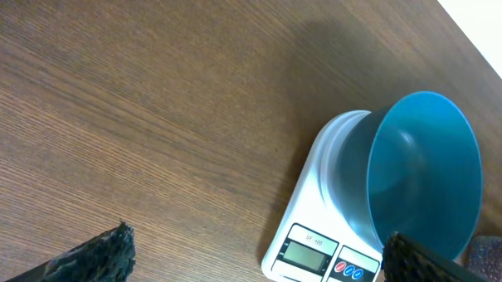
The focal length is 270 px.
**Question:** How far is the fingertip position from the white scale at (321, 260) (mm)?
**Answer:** About 226 millimeters

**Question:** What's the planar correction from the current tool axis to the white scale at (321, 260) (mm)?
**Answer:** 64 millimeters to the right / 166 millimeters down

